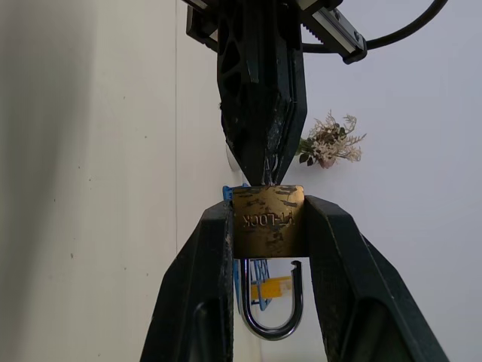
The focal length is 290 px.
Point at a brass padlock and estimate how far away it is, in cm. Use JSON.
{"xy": [266, 221], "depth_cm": 9.7}
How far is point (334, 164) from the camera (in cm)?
80.0
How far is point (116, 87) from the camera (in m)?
0.28
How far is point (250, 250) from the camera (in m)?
0.10
